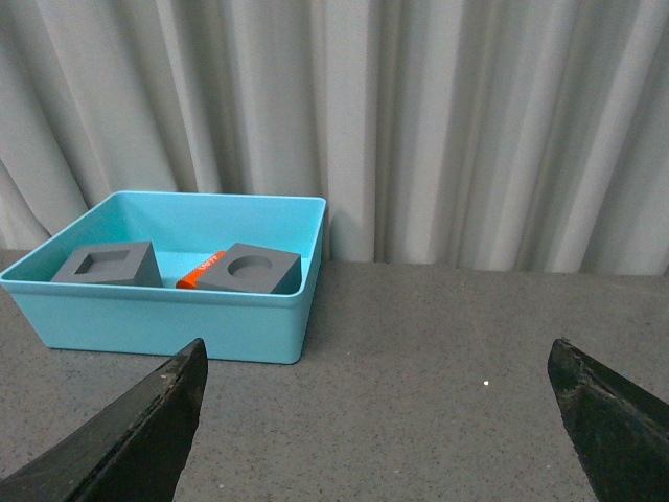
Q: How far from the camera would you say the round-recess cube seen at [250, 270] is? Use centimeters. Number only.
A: 49.2
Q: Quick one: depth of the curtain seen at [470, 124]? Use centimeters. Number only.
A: 56.1
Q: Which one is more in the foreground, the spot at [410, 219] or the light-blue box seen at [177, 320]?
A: light-blue box seen at [177, 320]
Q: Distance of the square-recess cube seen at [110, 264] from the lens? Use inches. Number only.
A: 19.9
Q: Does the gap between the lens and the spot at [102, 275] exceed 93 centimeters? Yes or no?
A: No.
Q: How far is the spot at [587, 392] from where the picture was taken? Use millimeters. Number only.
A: 85
